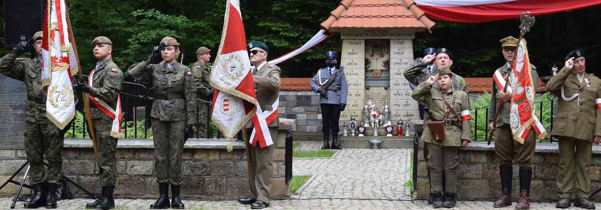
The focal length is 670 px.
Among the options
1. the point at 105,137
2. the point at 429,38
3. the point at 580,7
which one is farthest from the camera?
the point at 429,38

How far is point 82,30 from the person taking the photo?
20.8 m

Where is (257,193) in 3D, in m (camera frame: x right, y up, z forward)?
(-0.47, -0.96, 7.24)

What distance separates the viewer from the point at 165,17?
20.0 m

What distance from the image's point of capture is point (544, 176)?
744 cm

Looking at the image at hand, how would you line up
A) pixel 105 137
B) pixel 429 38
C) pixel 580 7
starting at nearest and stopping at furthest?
pixel 105 137 → pixel 580 7 → pixel 429 38

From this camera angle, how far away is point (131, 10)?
21.1 metres

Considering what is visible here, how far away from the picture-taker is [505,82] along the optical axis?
7.14 meters

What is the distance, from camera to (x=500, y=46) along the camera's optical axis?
2137 centimetres

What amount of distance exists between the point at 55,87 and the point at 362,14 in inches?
364

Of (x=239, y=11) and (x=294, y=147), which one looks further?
(x=294, y=147)

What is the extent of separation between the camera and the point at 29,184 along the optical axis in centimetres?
787

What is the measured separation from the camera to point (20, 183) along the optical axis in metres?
7.73

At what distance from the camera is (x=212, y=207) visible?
725cm

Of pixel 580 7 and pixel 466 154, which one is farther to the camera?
pixel 580 7

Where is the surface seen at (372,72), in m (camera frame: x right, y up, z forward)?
(1.66, 0.75, 15.39)

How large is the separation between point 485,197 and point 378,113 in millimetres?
7454

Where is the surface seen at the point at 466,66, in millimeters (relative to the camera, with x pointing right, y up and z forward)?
(5380, 1236, 21577)

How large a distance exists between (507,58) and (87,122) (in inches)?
184

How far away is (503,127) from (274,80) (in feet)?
8.20

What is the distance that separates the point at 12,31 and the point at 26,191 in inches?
74.1

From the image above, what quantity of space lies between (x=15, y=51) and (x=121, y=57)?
13501 millimetres
